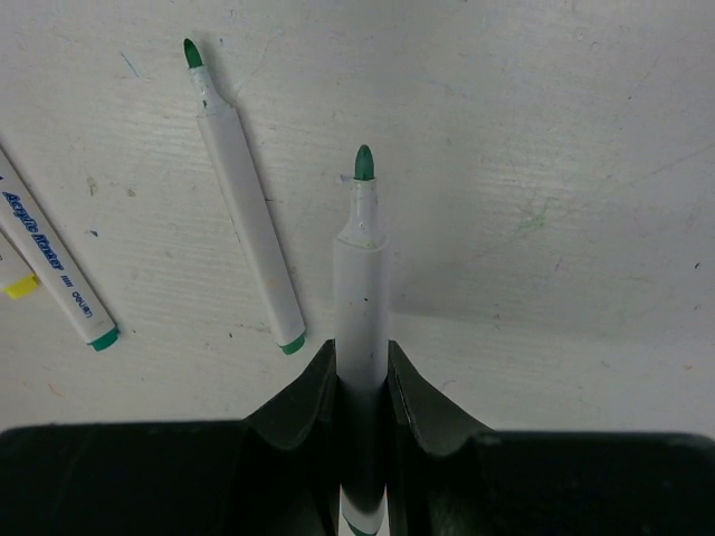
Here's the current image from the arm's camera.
Compute the depth of the white pen @ column 362, row 280 in camera coordinates. Roughly is fine. About 10 cm.
Give the depth of the spot at pixel column 246, row 402 relative to the camera. Roughly is fine. It's about 21 cm away.
From the camera's point of view, is the spot at pixel column 313, row 503 more than 2.6 cm away? Return a boolean. true
The spot at pixel column 673, row 255 closer than the spot at pixel column 352, row 438? Return a boolean. false
